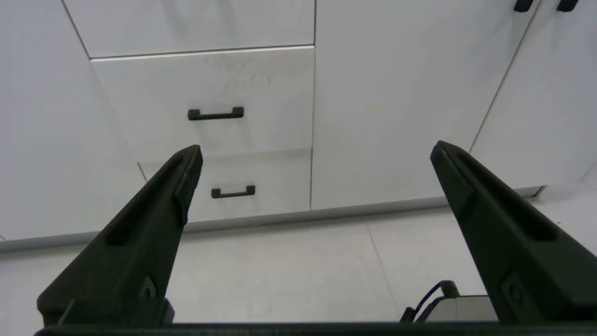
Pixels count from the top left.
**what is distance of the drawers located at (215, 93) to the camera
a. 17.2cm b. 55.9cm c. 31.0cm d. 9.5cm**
b.

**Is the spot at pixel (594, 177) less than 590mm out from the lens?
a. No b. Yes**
a.

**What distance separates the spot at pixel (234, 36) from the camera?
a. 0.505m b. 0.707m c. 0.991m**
a.

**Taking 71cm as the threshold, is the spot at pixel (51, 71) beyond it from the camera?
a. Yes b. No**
b.

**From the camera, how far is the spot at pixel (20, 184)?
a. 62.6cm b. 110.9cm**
a.

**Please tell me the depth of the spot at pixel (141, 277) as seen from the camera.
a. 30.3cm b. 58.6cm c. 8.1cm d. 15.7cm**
c.

